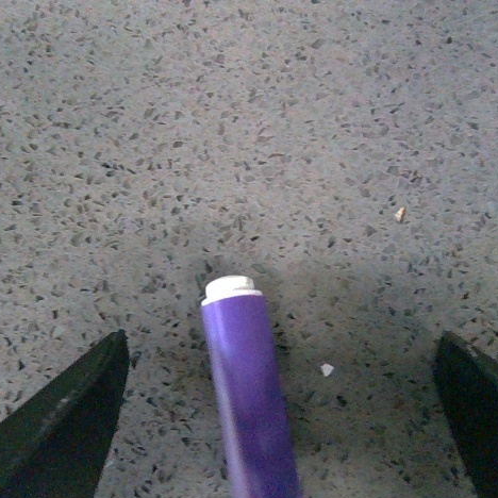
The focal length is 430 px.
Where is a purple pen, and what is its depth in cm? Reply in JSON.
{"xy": [261, 460], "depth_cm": 9.1}
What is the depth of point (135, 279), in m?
0.113
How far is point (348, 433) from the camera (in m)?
0.101
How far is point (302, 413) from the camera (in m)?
0.103
